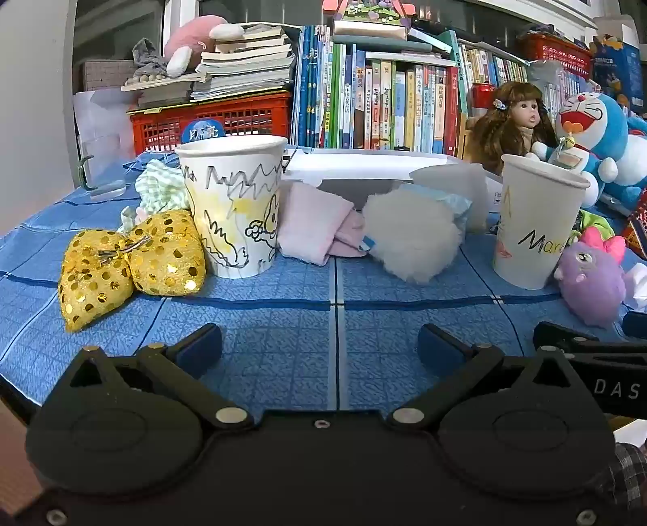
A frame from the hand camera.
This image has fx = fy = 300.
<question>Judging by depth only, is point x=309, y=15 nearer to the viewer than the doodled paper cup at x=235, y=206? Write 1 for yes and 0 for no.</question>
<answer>0</answer>
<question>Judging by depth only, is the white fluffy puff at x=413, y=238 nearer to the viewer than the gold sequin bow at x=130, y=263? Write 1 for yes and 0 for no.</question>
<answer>0</answer>
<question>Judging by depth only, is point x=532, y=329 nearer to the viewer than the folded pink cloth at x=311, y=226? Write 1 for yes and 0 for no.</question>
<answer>1</answer>
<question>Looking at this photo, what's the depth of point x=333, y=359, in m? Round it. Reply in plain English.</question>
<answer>Point x=333, y=359 sits 0.14 metres from the camera.</answer>
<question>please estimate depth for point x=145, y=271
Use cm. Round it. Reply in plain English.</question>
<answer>The range from the camera to point x=145, y=271 is 15 centimetres.</answer>
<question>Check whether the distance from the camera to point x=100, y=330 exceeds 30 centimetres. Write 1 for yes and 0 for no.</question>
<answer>0</answer>
